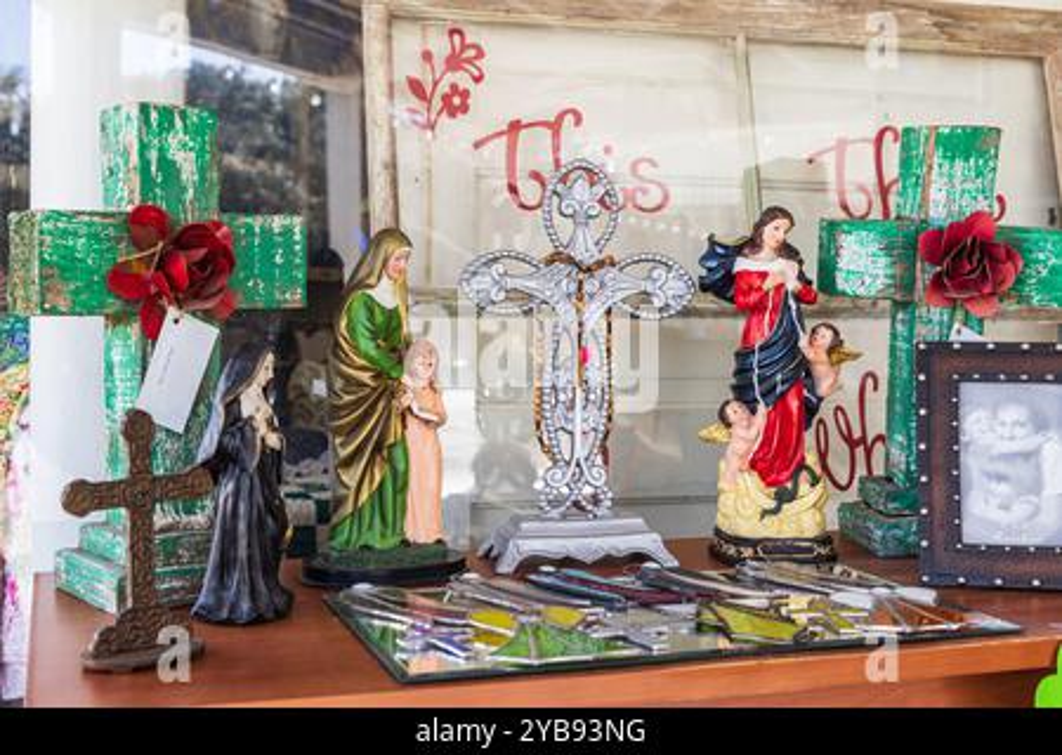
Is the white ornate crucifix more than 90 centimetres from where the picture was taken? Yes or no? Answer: Yes
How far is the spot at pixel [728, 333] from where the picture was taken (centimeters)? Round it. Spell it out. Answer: One hundred sixty-six centimetres
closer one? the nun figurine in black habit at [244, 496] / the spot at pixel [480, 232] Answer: The nun figurine in black habit at [244, 496]
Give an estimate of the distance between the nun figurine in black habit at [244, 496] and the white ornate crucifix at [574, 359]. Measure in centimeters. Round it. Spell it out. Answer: Twenty-nine centimetres
